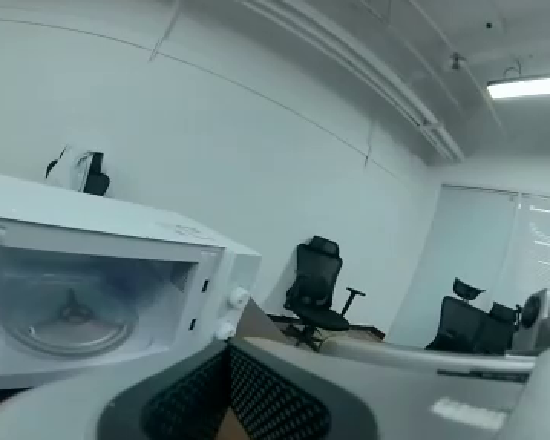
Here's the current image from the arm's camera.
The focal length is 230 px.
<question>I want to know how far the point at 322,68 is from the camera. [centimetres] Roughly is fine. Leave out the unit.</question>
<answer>235</answer>
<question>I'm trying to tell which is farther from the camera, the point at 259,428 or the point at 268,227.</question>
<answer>point at 268,227</answer>
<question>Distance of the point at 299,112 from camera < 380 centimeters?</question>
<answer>Yes.</answer>
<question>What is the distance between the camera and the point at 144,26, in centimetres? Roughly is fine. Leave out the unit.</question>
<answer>152</answer>
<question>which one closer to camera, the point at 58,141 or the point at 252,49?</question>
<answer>point at 58,141</answer>
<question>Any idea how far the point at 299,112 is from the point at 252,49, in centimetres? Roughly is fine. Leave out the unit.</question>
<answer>77</answer>
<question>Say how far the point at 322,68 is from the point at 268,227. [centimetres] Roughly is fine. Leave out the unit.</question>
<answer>183</answer>
